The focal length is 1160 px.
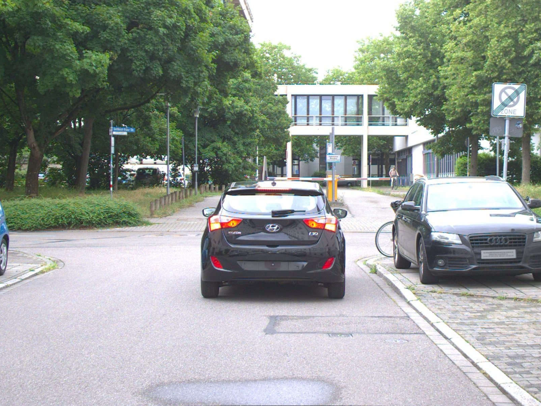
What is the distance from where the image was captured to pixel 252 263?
13.7m

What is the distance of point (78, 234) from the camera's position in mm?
29608

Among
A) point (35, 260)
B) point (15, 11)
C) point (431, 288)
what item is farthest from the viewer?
point (15, 11)

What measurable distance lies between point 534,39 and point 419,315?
132 feet

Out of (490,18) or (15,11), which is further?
(490,18)

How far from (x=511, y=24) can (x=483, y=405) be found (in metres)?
45.5

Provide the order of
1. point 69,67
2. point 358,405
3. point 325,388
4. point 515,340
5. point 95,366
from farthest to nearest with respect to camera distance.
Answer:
1. point 69,67
2. point 515,340
3. point 95,366
4. point 325,388
5. point 358,405

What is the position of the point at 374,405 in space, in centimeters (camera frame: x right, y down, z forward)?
(69, 134, 771)

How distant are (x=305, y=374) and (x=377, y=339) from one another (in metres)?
2.16

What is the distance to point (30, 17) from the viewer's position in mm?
36566

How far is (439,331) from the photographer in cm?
1145

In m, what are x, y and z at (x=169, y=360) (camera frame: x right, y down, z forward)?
(-0.83, 1.29, 9.58)

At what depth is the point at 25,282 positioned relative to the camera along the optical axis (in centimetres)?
1745

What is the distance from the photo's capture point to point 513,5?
52468mm

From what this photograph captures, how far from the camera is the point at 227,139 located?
66429 mm

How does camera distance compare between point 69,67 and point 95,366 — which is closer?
point 95,366

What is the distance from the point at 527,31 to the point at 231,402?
46316mm

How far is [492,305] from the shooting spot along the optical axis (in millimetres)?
13512

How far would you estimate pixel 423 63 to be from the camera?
57164 millimetres

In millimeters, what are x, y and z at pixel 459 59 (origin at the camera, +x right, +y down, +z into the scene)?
(9016, -6809, 55081)

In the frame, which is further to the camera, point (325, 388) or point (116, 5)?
point (116, 5)

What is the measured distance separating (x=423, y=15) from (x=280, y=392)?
170 feet

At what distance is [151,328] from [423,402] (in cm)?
442
